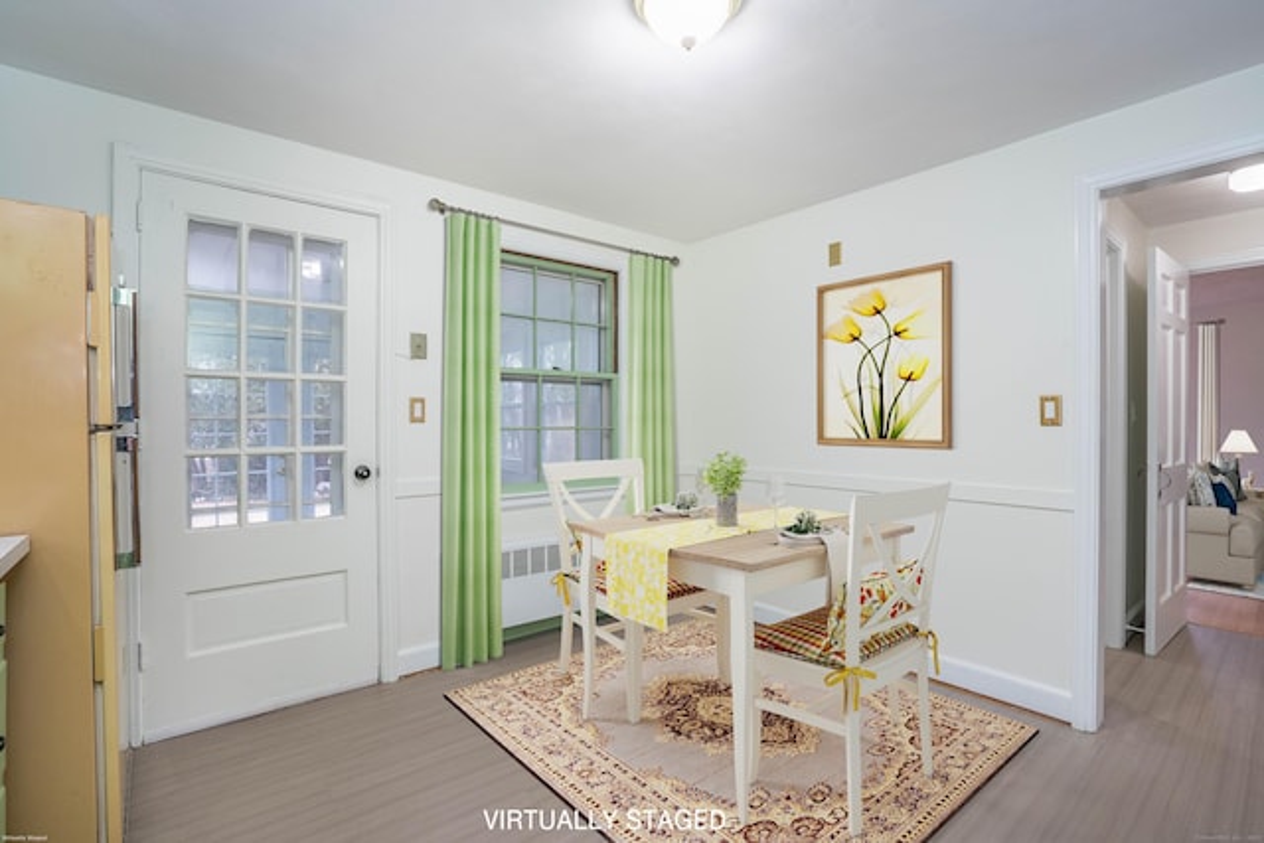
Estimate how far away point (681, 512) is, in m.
2.720
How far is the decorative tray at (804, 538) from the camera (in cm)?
213.5
